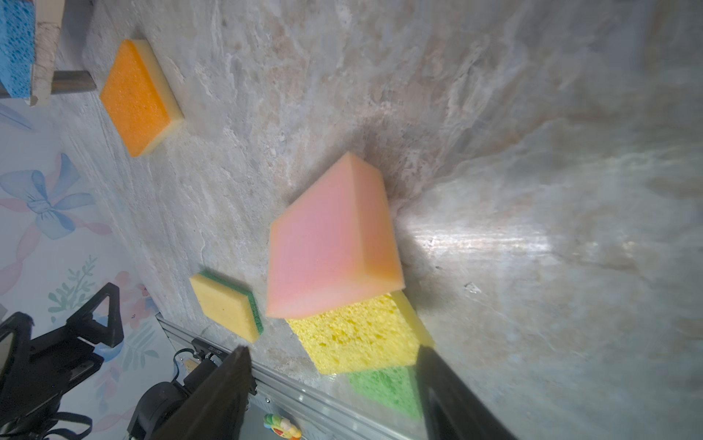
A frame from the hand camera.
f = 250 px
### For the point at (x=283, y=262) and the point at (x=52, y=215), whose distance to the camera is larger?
The point at (x=52, y=215)

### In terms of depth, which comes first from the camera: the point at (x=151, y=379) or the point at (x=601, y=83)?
The point at (x=601, y=83)

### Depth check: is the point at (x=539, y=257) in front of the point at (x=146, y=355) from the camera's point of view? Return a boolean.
True

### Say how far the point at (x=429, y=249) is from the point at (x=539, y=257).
5.6 cm

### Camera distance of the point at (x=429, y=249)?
16.4 cm

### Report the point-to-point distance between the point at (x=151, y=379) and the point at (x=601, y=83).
94.9 cm

